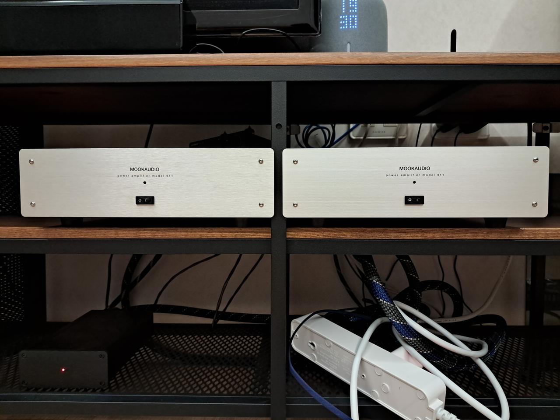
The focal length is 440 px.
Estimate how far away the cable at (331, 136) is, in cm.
113.0
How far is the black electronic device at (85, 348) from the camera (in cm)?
89.1
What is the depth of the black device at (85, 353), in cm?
89.1
